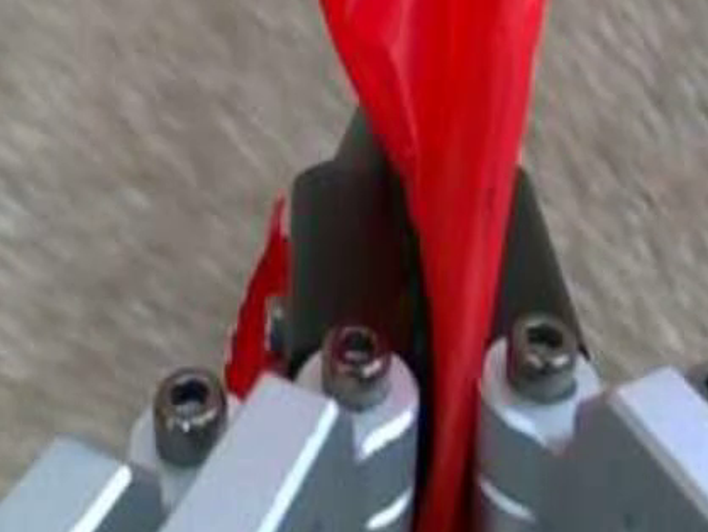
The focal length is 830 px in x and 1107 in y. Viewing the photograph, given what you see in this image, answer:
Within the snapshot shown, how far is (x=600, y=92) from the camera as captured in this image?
147 mm

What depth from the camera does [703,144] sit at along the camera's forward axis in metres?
0.145

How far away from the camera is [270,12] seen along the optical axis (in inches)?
6.08

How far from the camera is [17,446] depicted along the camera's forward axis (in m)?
0.142

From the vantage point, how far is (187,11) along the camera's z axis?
154mm

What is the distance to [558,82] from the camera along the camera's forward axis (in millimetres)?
148

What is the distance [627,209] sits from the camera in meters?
0.144

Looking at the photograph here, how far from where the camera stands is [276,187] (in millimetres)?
148

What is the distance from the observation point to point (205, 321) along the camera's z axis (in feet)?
0.470
